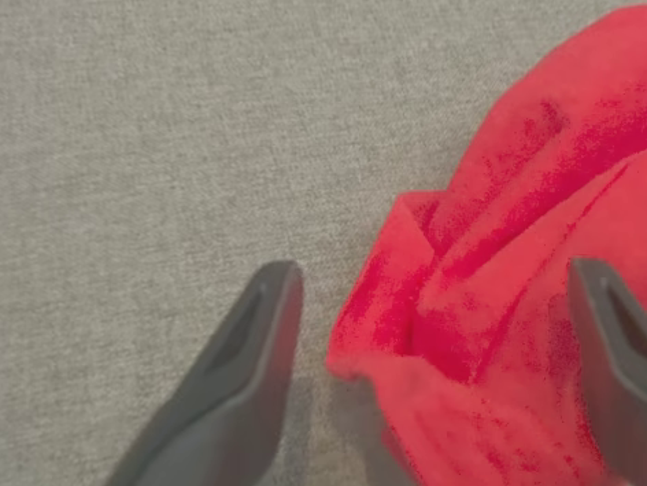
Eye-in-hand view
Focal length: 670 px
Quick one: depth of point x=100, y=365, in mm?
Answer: I'd estimate 148 mm.
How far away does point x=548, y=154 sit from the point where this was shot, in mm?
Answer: Estimated at 137 mm.
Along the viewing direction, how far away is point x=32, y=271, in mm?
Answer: 157 mm or so.
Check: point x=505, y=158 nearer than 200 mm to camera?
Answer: Yes.
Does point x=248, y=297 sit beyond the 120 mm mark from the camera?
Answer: No.
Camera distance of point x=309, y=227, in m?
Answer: Point x=309, y=227 sits about 0.165 m away.
